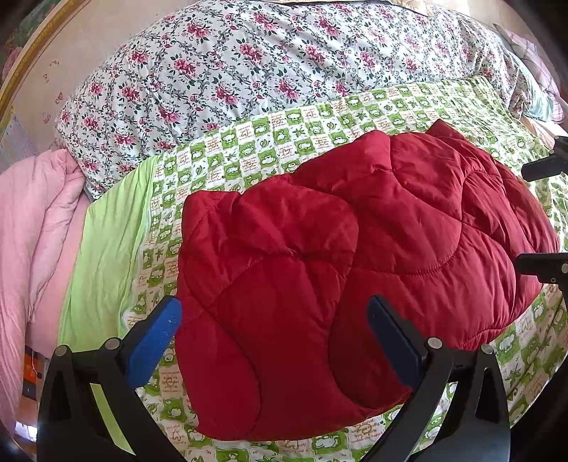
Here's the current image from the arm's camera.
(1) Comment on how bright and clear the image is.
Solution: The image is brightly lit and mostly sharp, so the fabric patterns are easy to make out.
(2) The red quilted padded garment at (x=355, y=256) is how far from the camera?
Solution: 17.5 cm
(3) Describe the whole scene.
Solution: A red quilted padded item is spread out on a green-and-white patterned sheet, with a floral cover bunched up behind it and pink fabric at the left. Black gripper arms with blue pads reach in from the bottom, and more black gripper parts show at the right edge.
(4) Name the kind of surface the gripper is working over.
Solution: It is working over a bed covered with patterned bedding.
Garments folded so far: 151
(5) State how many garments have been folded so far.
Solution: So far, 151 garments have been folded.
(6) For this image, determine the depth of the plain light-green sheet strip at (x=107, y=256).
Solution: 42.6 cm
